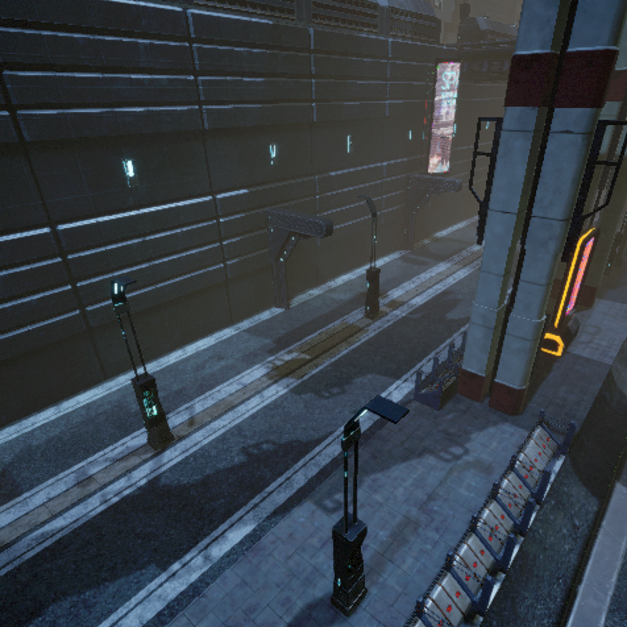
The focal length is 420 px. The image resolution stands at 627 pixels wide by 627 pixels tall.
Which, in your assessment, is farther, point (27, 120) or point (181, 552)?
point (27, 120)

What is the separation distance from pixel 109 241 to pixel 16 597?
1063cm

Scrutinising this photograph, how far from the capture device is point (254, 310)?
70.3 ft

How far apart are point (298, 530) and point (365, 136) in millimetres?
20711

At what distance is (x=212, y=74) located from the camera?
1670cm

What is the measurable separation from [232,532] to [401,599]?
4354mm

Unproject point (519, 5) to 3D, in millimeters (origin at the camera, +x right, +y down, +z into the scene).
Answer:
(35298, -51938, 73852)

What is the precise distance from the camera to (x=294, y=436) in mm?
13338

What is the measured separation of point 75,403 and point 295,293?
38.3 feet

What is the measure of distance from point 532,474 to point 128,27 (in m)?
17.9

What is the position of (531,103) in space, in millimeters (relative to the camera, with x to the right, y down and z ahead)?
(5337, -5075, 10365)

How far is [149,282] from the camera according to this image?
659 inches

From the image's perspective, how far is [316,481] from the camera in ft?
38.2

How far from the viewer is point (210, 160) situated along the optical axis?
1751 cm

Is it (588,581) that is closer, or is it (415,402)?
(588,581)

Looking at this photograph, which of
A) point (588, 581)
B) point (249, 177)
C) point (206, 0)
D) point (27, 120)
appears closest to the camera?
point (588, 581)

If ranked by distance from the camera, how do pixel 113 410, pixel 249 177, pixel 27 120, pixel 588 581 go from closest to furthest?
1. pixel 588 581
2. pixel 27 120
3. pixel 113 410
4. pixel 249 177

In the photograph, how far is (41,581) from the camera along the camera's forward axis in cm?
952

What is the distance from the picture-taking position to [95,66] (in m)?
13.8

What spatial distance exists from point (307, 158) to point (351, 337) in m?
9.13

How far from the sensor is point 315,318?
20817 mm

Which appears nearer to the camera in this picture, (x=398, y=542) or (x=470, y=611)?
(x=470, y=611)

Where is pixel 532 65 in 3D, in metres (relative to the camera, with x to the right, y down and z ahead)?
(5.20, -5.81, 10.11)
